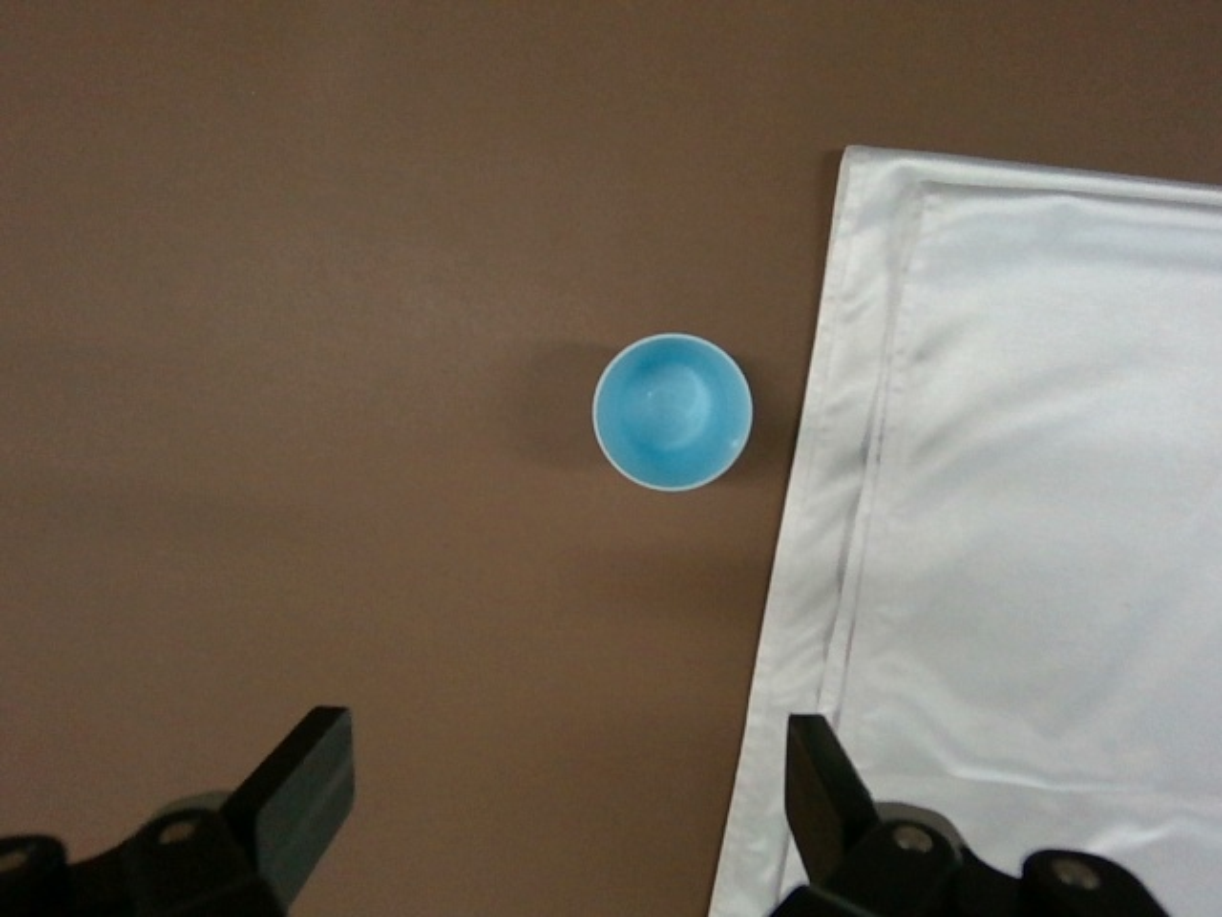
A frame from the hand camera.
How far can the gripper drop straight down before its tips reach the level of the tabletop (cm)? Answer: 28.6
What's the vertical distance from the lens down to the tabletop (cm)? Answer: 44.2
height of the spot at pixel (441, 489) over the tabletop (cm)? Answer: 0.0
